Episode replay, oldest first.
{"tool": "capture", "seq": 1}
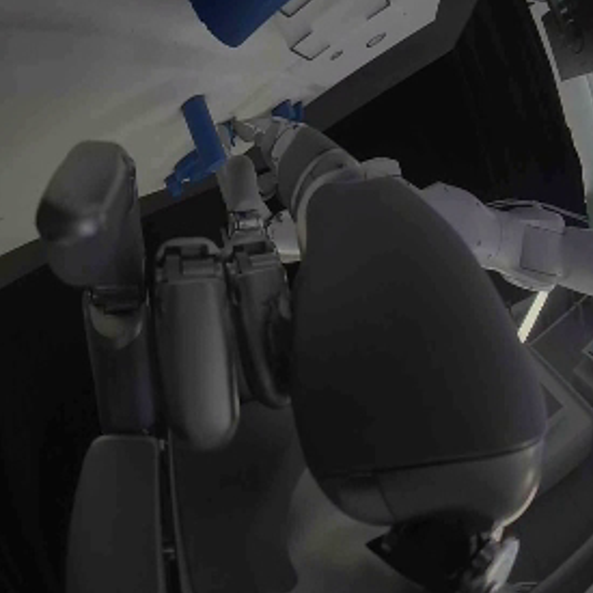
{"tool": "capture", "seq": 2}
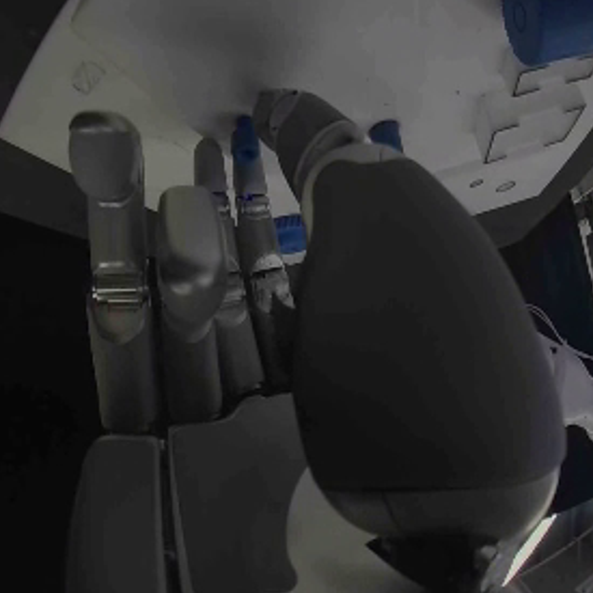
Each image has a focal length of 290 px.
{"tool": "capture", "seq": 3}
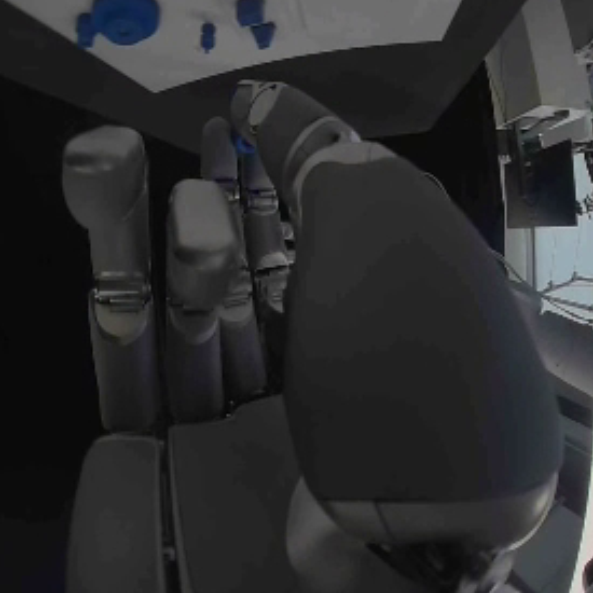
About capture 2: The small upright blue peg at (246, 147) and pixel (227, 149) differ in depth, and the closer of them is the small upright blue peg at (246, 147).
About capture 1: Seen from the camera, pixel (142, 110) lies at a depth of 15.0 centimetres.
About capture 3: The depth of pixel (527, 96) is 96.6 centimetres.
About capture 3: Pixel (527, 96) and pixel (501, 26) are 124.8 centimetres apart.
